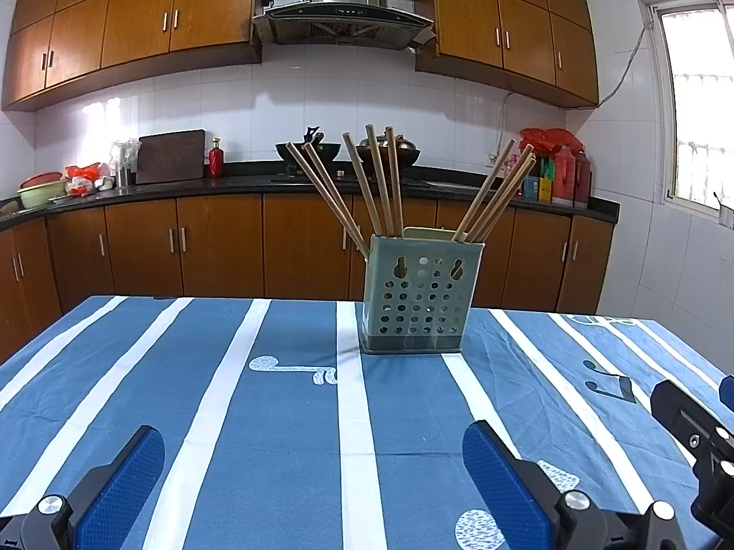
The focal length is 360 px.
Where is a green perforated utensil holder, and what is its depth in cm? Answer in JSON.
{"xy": [420, 282], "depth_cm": 39.2}
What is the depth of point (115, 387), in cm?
34.3
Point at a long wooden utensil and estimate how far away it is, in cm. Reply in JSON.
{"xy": [374, 221], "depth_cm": 35.6}
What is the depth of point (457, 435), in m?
0.30
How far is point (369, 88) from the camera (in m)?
1.72
